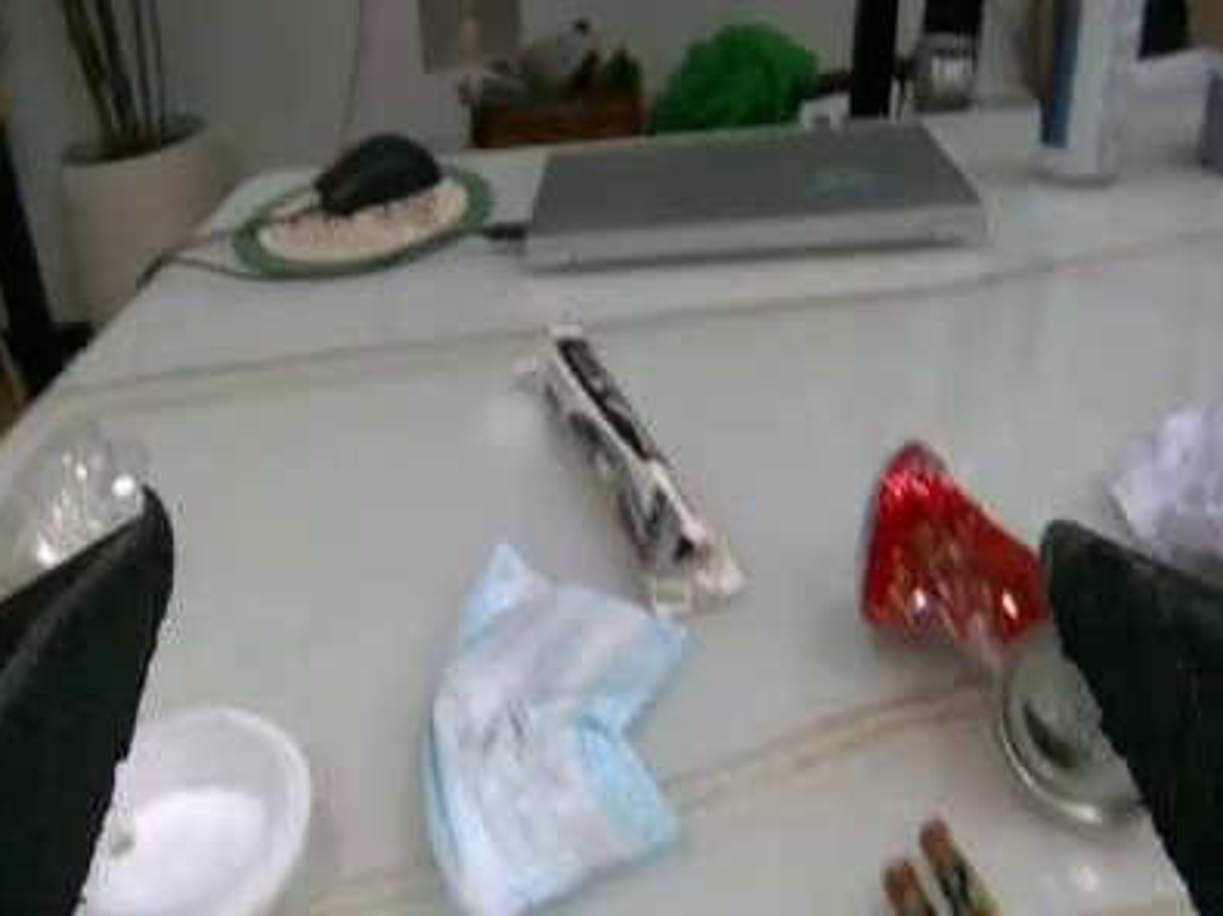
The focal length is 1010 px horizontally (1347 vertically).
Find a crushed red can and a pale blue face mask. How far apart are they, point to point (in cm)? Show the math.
Crushed red can: at (945, 574), depth ≈ 36.4 cm
Pale blue face mask: at (540, 790), depth ≈ 33.9 cm
Gap across the image ≈ 15.8 cm
Depth gap = 36.4 - 33.9 = 2.5 cm
Straight-line distance = √(gap across the image² + depth gap²) = √(15.8² + 2.5²) = 16.0 cm
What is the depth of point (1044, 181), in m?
0.725
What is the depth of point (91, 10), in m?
2.424
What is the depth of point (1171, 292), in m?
0.577
